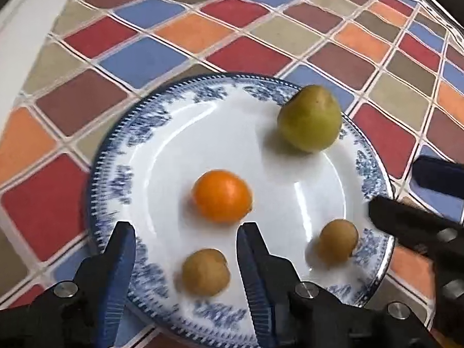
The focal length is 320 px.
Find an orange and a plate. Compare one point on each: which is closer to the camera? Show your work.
Orange: at (222, 197), depth ≈ 18.1 cm
Plate: at (199, 125), depth ≈ 24.6 cm
Comparison: 18.1 < 24.6
Closer to the camera: orange
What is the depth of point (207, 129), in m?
0.244
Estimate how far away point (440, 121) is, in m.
0.263
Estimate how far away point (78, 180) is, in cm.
22.1
